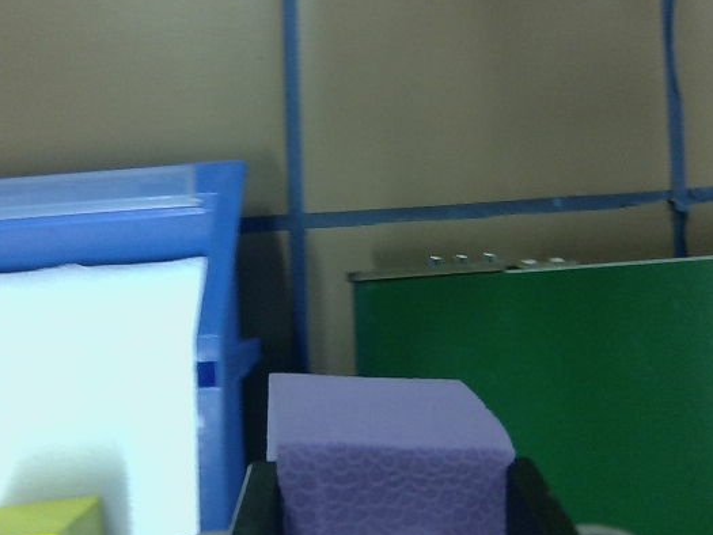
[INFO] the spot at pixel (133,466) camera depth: 0.349 m
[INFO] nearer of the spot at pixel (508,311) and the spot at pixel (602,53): the spot at pixel (508,311)
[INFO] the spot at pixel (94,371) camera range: 0.351 m
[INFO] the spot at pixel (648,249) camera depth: 0.401 m
